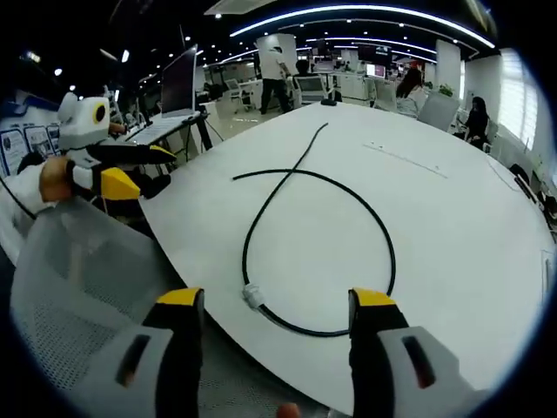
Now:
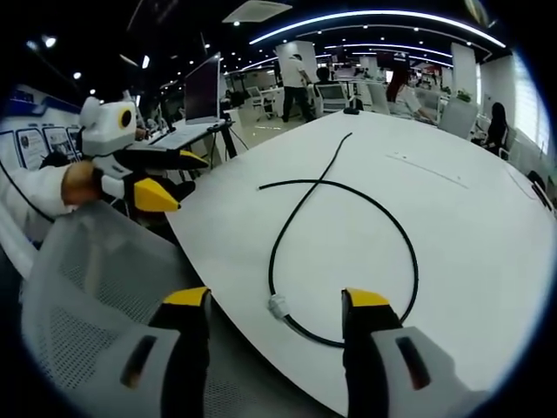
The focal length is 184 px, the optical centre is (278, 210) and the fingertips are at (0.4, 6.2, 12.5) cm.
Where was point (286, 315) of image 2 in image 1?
[261, 305]
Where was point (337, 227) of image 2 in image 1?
[311, 216]
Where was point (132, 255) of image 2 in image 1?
[111, 250]
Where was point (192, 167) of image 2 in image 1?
[166, 160]
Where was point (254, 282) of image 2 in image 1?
[227, 272]
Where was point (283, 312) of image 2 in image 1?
[258, 301]
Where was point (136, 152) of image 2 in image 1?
[108, 147]
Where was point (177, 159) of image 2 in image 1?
[148, 153]
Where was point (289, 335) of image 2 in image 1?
[265, 325]
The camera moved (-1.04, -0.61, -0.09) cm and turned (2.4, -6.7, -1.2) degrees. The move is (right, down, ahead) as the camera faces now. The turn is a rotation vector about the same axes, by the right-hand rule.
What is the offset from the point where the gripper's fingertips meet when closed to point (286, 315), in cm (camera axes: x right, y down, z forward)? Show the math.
Same point in image 1: (261, 305)
Lens distortion: too large to triangulate
Depth by eye ≈ 20.9 cm
Right of the camera ≈ 1.1 cm
Down from the camera ≈ 13.5 cm
Offset = (right, down, depth) - fingertips = (1.1, 13.5, 20.9) - (0.4, 6.2, 12.5) = (0.7, 7.3, 8.4) cm
If I closed now, would that point be between the fingertips? no
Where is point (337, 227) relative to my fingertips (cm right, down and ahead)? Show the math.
Same point in image 1: (311, 216)
Lens distortion: small
With the camera's turn undone = (311, 216) rotated by (-2.4, 6.7, 1.2) degrees = (334, 225)
Shift in x = 334 - 337 = -3 px, too small to triangulate
Depth by eye ≈ 31.3 cm
Right of the camera ≈ 10.3 cm
Down from the camera ≈ 3.0 cm
Offset = (right, down, depth) - fingertips = (10.3, 3.0, 31.3) - (0.4, 6.2, 12.5) = (9.9, -3.2, 18.8) cm
If I closed now, would that point be between the fingertips? no
